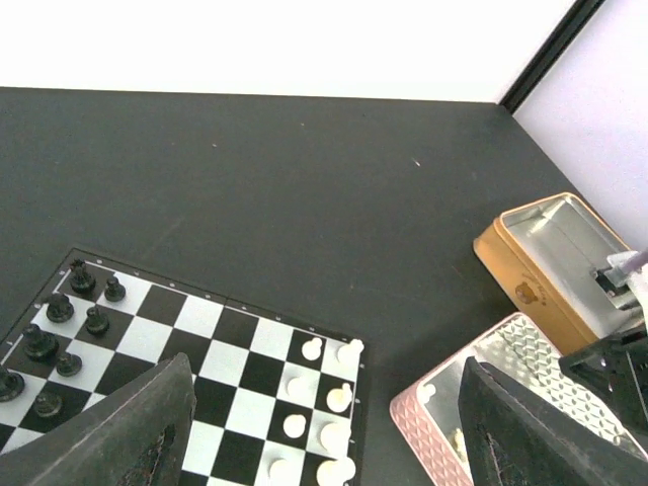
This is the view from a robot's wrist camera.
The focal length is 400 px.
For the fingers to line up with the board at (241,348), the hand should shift 0.073 m left.
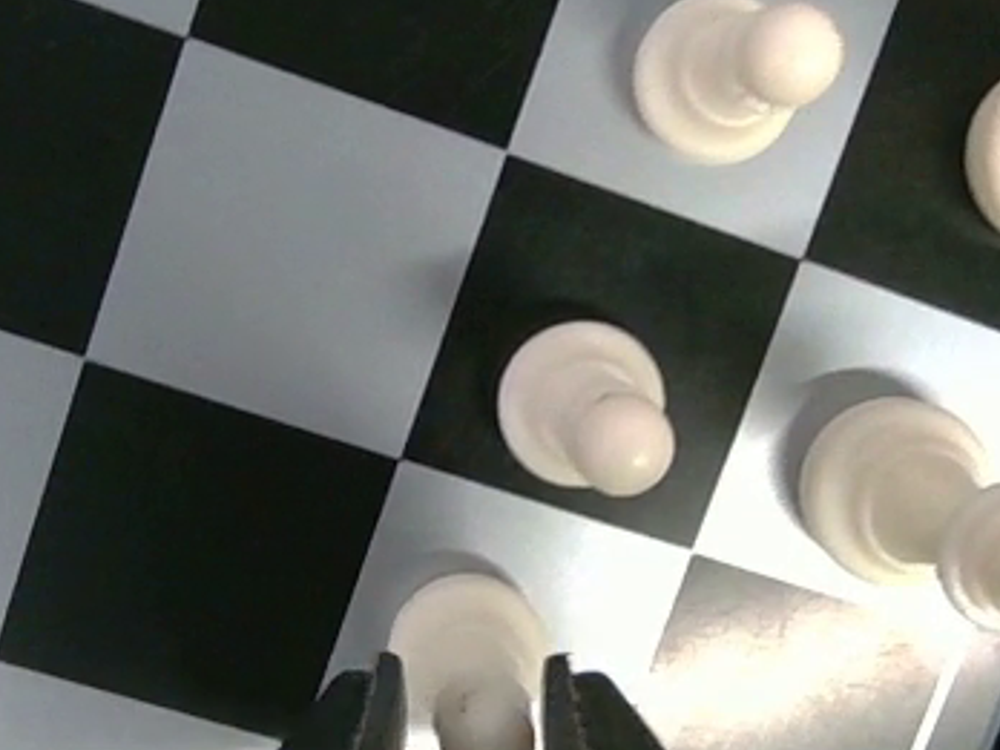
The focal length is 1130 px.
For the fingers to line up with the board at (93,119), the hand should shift 0.036 m left.
